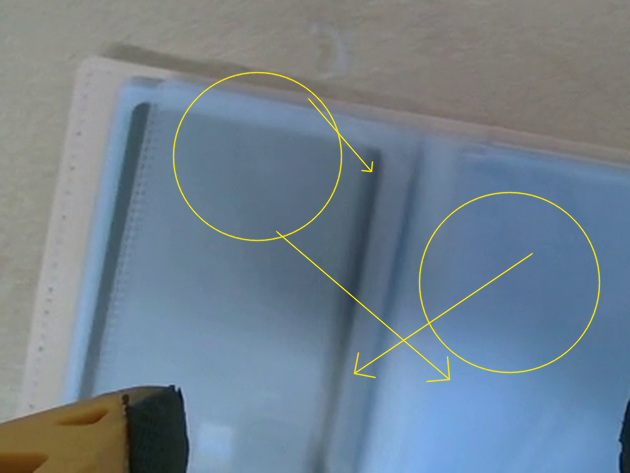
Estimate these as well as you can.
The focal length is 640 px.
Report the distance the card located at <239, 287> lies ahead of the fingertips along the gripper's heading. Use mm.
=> 54 millimetres.
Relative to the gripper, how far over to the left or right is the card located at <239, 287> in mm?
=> 38 millimetres to the left.
